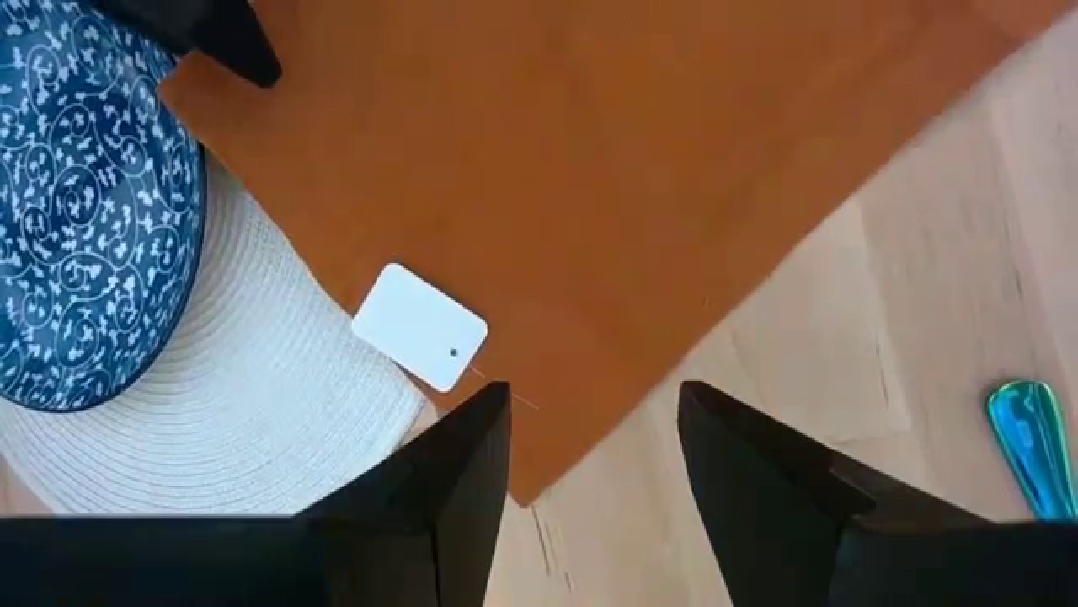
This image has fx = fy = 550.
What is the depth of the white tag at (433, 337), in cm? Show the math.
Real size: about 5.2 cm
Opposite edges: (367, 293), (471, 362)
Size in the image = sqrt((471 - 367)^2 + (362 - 293)^2) = 125 px
Depth = focal length * real size / size in the image = 550 * 5.2 / 125 = 22.9 cm
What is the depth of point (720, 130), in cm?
19.5
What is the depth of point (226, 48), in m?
0.196
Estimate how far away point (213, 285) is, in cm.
26.5
